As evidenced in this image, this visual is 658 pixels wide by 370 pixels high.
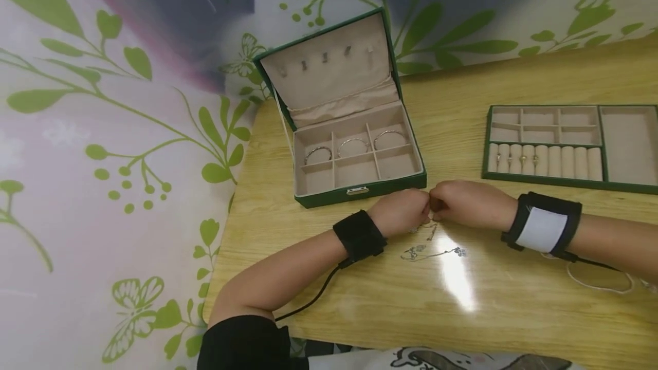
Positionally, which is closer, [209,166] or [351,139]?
[209,166]

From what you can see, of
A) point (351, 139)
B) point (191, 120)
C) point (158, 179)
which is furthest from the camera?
point (351, 139)

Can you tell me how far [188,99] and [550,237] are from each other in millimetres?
591

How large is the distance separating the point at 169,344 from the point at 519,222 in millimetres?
531

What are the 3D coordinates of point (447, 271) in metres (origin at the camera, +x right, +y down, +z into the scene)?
(0.176, 0.143, 0.387)

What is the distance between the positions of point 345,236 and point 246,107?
478mm

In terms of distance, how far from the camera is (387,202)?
370mm

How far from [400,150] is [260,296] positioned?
13.95 inches

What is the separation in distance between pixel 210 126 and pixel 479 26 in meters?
0.53

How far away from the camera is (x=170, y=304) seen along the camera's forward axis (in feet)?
1.36

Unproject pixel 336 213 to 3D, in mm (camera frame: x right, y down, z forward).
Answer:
(14, 58, 486)

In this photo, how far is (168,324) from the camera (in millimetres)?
408

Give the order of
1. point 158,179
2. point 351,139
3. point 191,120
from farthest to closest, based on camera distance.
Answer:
point 351,139 → point 191,120 → point 158,179

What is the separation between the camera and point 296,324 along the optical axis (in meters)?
0.41

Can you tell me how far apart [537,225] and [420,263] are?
17.1cm

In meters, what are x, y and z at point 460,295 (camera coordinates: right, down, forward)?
(0.186, 0.173, 0.366)

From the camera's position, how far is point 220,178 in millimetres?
530

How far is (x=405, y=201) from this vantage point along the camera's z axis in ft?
1.20

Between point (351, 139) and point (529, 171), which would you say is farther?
point (351, 139)

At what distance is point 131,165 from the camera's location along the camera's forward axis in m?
0.36

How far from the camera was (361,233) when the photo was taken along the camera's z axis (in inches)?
12.94

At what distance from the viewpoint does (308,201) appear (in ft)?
1.63
